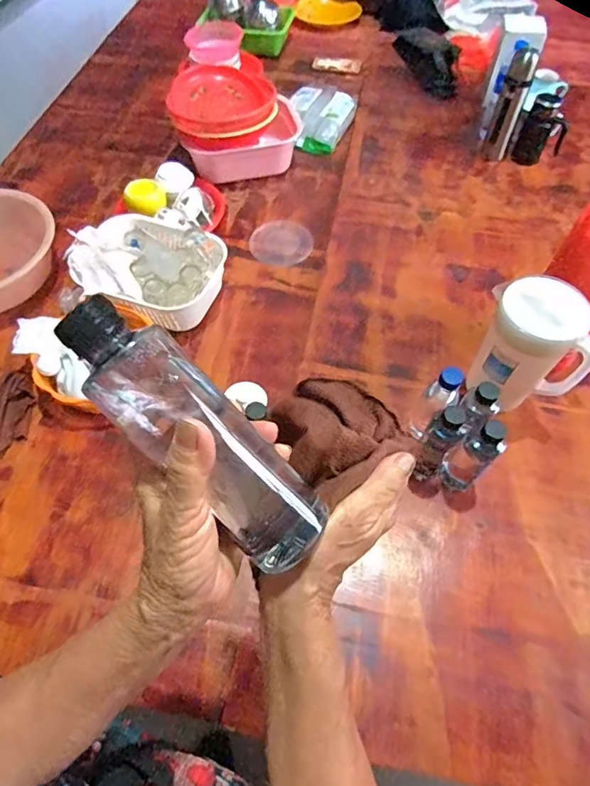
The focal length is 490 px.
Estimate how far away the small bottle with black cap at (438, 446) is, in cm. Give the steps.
Edge pixels: (464, 409), (413, 477)
Physical span ≈ 13.0 cm
Span in the image = √((464 − 413)² + (477 − 409)²) = 85 px
Depth = focal length × physical span / span in the image = 490 × 13.0 / 85 = 74.9 cm
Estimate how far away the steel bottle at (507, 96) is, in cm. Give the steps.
Edge pixels: (529, 46), (489, 161)
Physical span ≈ 30.1 cm
Span in the image = √((529 − 489)² + (161 − 46)²) = 122 px
Depth = focal length × physical span / span in the image = 490 × 30.1 / 122 = 120.9 cm
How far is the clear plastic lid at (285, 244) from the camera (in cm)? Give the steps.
Edge pixels: (248, 244), (313, 244)
Physical span ≈ 15.3 cm
Span in the image = 313 − 248 = 65 px
Depth = focal length × physical span / span in the image = 490 × 15.3 / 65 = 115.3 cm
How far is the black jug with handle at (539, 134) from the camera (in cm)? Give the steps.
Edge pixels: (556, 95), (526, 166)
Physical span ≈ 19.6 cm
Span in the image = √((556 − 526)² + (166 − 95)²) = 77 px
Depth = focal length × physical span / span in the image = 490 × 19.6 / 77 = 124.7 cm
